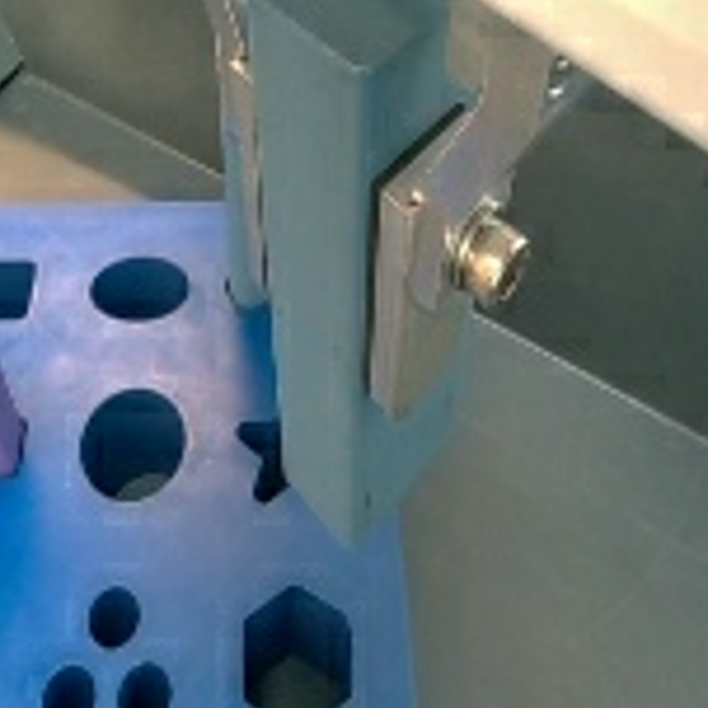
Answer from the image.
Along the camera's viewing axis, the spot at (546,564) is 34.1 cm out.
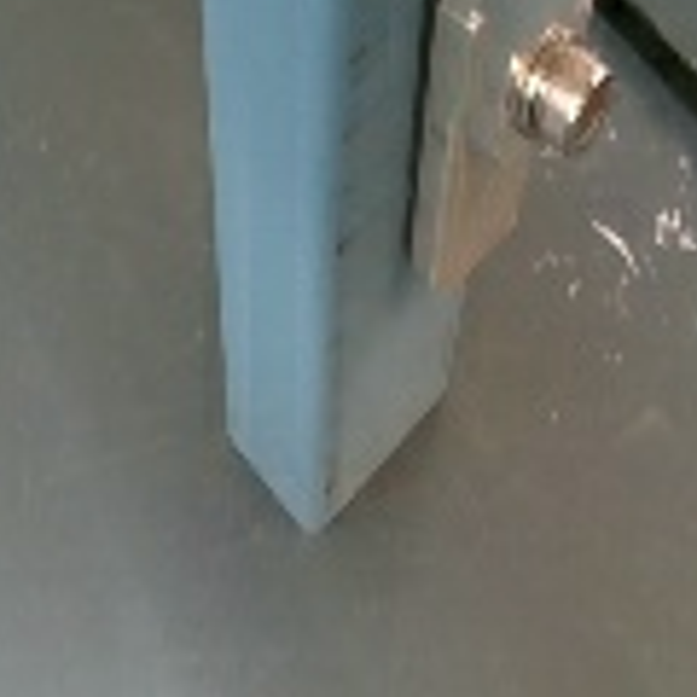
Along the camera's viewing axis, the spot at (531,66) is 11.4 cm out.
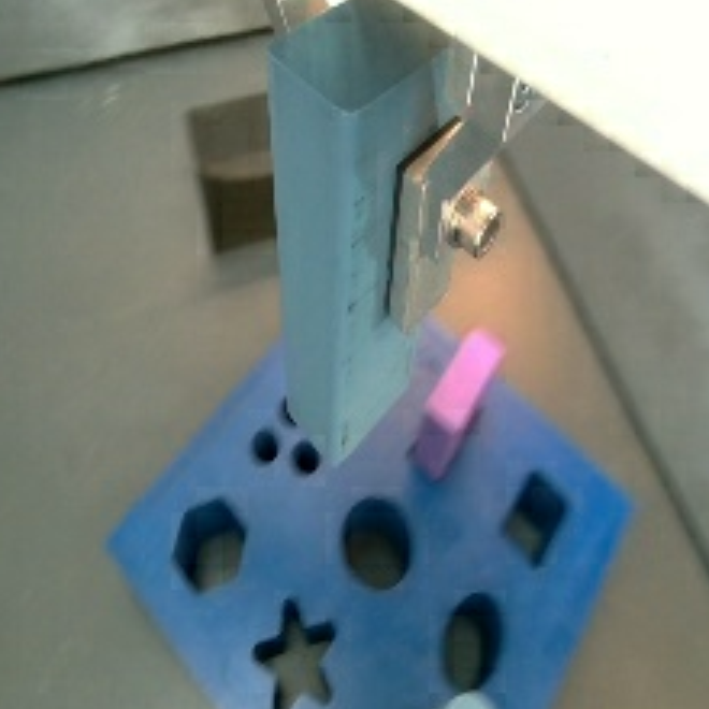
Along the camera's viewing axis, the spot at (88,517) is 33.9 cm out.
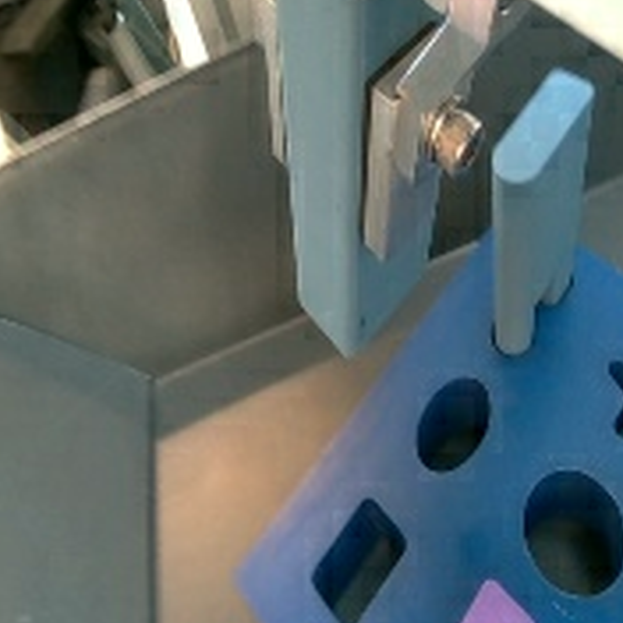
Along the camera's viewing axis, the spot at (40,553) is 31.7 cm out.
